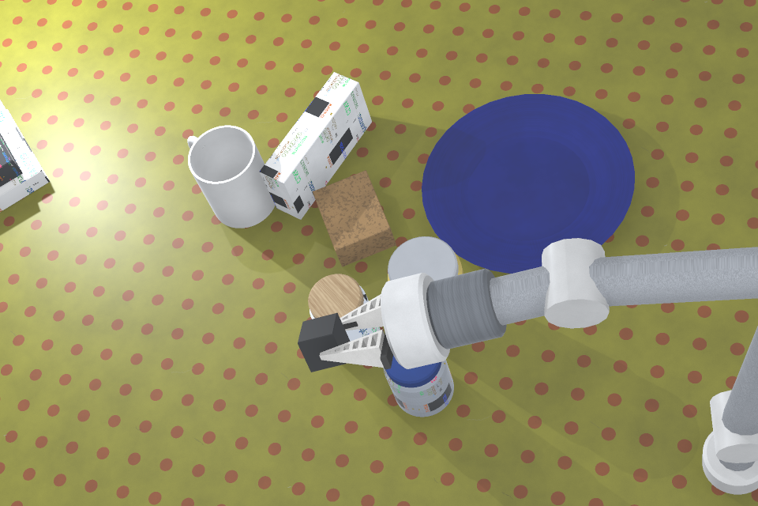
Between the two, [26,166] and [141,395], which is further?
[26,166]

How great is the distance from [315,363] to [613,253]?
54.3 centimetres

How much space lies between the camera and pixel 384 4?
186.3 cm

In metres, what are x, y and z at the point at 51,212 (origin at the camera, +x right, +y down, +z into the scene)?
(-0.445, -0.055, 1.792)

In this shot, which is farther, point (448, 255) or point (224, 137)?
point (224, 137)

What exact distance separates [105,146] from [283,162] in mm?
320

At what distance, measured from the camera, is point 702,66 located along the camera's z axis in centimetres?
170.9

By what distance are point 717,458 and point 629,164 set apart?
0.400m

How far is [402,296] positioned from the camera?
1.142 meters

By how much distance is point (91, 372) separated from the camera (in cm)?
165.5

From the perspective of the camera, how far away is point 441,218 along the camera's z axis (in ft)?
5.412

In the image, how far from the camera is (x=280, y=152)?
1657 mm

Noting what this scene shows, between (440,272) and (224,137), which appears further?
(224,137)

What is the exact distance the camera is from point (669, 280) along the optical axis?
3.555ft

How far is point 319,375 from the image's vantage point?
159.3 centimetres

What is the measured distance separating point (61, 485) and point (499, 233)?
0.615 m

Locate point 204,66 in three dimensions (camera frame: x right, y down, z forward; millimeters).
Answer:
(-248, -265, 1870)

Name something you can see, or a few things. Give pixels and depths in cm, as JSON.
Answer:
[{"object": "box", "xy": [354, 218], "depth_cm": 164.3}]
